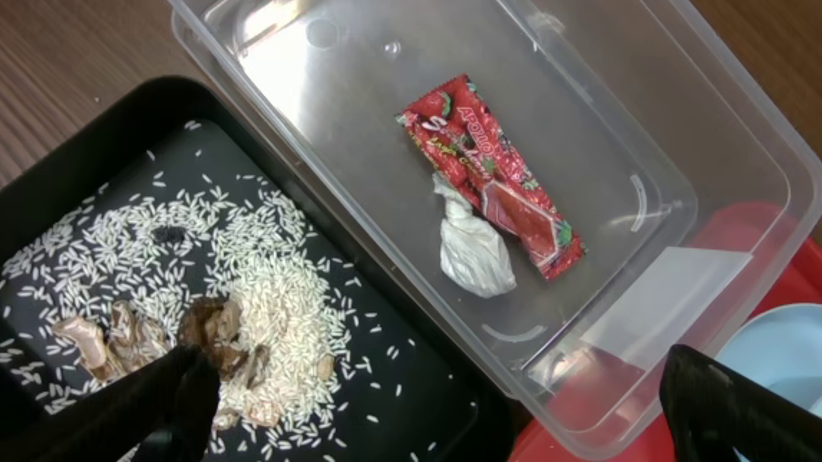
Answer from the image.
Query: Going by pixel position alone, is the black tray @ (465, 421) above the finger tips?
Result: no
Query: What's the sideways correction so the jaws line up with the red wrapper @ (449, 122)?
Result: right: 0.6 cm
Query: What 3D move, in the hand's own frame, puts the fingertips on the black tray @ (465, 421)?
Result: right: 1.5 cm, then down: 16.6 cm, then forward: 12.2 cm
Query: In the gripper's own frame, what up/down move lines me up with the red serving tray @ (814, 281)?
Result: down: 12.1 cm
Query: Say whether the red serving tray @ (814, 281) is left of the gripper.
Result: no
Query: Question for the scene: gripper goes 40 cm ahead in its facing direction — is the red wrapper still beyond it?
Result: no
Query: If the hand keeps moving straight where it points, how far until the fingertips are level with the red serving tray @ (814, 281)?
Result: about 20.0 cm
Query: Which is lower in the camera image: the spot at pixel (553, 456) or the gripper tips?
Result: the spot at pixel (553, 456)
